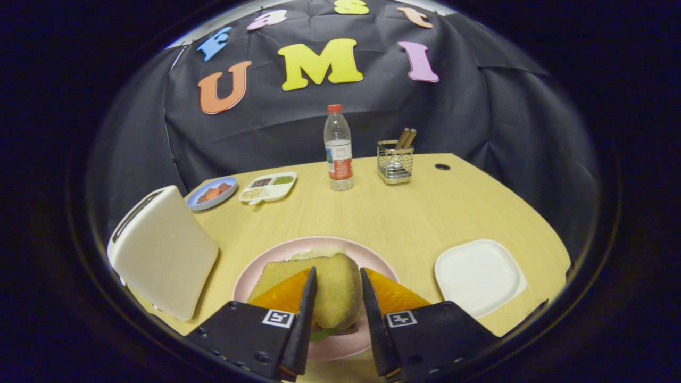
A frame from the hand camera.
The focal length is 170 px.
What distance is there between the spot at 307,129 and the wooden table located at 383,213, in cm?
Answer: 56.5
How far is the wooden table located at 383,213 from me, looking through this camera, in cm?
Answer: 33.5
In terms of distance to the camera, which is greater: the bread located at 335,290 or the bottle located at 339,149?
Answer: bottle
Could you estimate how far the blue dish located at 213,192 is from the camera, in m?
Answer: 0.436
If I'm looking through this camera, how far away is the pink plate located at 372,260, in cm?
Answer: 20.7
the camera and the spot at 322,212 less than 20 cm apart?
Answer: no
